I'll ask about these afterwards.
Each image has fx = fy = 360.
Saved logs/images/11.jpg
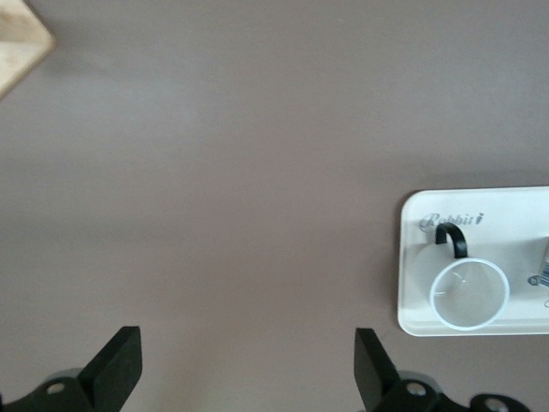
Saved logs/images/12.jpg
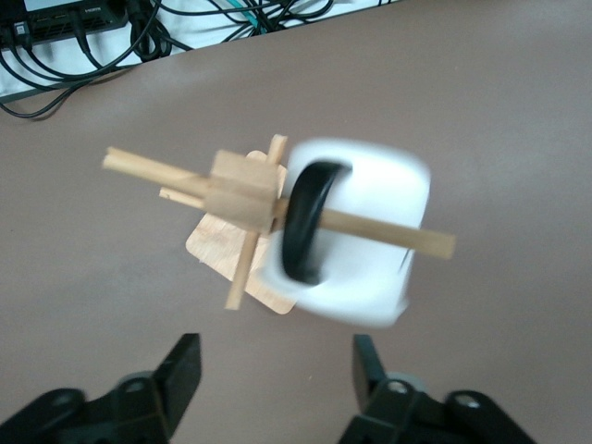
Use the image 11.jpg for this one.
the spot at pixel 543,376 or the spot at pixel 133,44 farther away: The spot at pixel 543,376
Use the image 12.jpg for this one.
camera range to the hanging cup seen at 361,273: 19.0 cm
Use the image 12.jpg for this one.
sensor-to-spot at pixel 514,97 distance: 50.2 cm
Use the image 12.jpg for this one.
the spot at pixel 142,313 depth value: 46.0 cm
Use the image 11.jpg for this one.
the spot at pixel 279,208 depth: 51.5 cm
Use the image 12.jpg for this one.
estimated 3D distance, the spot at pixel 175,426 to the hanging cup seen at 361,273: 11.0 cm
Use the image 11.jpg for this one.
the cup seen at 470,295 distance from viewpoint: 50.7 cm
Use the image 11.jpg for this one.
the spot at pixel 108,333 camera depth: 56.5 cm
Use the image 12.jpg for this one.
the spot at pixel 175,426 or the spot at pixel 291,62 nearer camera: The spot at pixel 175,426
